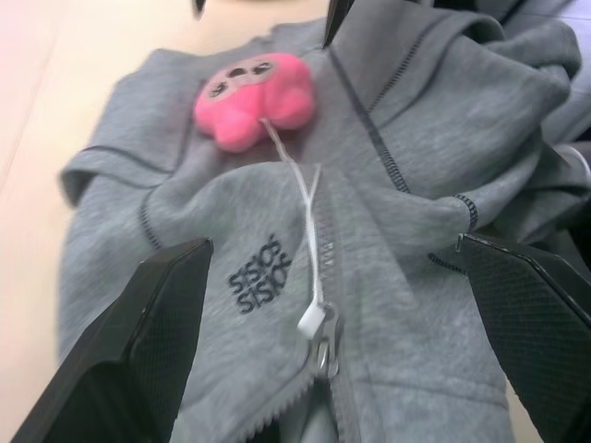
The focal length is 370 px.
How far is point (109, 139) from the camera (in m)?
0.232
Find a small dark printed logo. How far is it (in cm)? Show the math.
Position in the image: (259, 281)
Edges: (236, 303), (286, 253)
Apparent size = √((286 − 236)² + (303 − 253)²) = 71 px
Actual size ≈ 3.3 cm
Distance from the camera = focal length × actual size ÷ apparent size = 370 × 3.3 ÷ 71 = 17.2 cm
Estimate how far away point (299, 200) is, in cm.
17.3
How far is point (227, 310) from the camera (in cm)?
17.0
